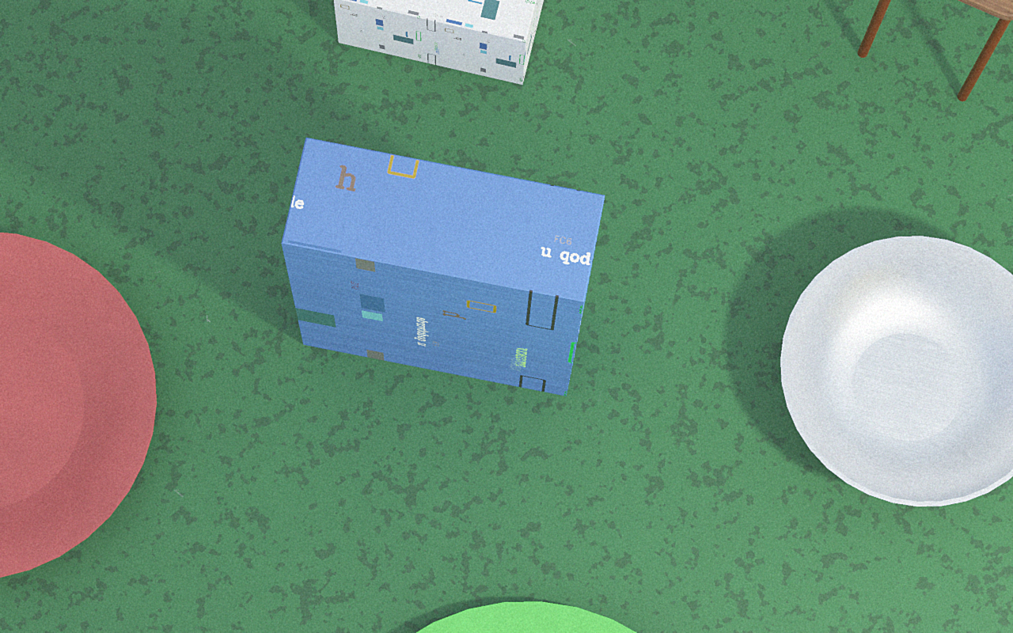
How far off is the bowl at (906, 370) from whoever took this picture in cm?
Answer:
Approximately 162 cm
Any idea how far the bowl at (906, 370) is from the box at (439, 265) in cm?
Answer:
Approximately 37 cm
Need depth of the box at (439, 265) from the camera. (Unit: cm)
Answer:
Approximately 140 cm
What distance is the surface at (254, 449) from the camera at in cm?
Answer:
Approximately 160 cm
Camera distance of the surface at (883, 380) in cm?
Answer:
Approximately 162 cm
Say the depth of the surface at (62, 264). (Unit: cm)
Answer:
Approximately 161 cm
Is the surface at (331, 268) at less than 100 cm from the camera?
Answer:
Nope
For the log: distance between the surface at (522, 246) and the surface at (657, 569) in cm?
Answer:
Approximately 28 cm
